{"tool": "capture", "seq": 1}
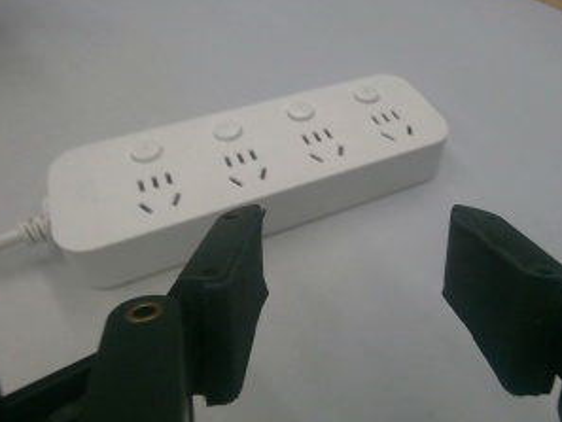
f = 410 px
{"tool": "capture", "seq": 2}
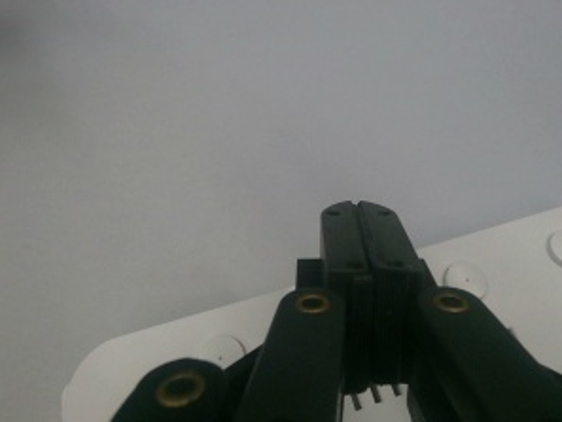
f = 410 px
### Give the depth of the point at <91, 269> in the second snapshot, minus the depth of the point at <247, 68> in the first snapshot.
-13.3 centimeters.

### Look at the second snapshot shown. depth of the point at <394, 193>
19.3 centimeters.

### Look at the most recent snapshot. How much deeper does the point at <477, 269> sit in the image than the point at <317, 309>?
6.9 centimeters.

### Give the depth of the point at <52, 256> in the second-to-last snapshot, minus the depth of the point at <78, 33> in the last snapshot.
-4.7 centimeters.

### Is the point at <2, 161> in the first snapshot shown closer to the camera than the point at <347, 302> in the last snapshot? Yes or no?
No.

